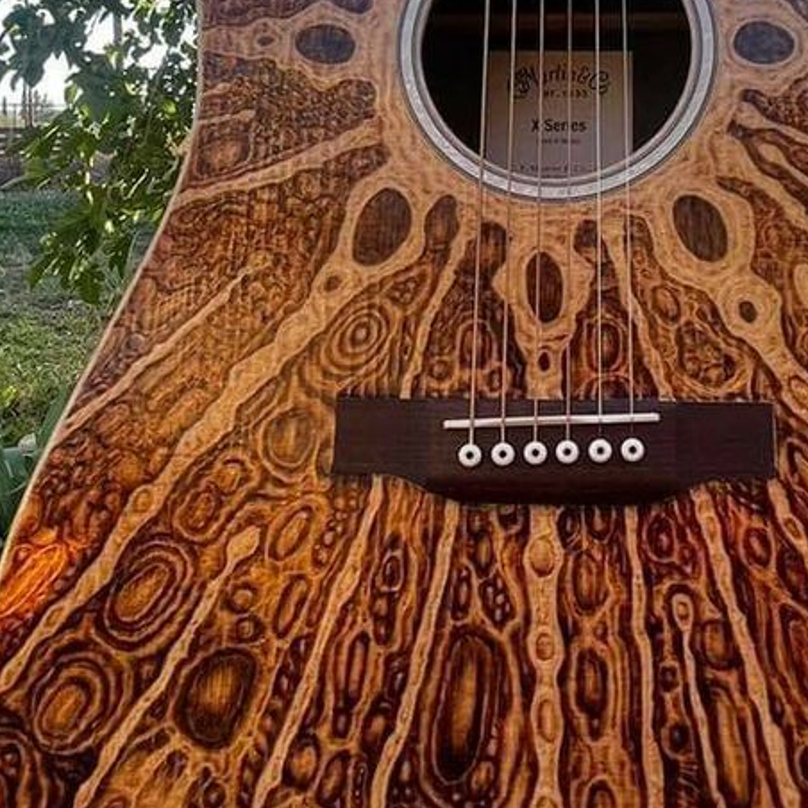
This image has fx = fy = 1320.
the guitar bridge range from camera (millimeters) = 464
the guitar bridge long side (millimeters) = 153
